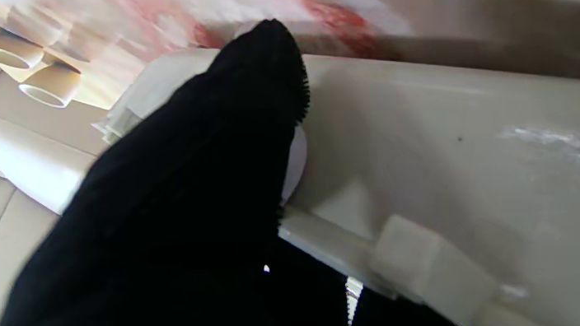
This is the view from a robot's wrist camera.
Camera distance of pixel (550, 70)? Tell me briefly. The camera is separated from pixel (550, 70) by 117 millimeters.
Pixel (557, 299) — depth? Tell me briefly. Pixel (557, 299) lies at roughly 88 millimeters from the camera.
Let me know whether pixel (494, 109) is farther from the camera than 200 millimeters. No.
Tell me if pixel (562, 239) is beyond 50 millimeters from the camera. Yes.
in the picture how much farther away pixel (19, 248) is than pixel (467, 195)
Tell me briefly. In this image, pixel (19, 248) is behind pixel (467, 195) by roughly 381 millimeters.
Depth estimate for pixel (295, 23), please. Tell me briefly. The distance between the lens and pixel (295, 23) is 163 millimeters.
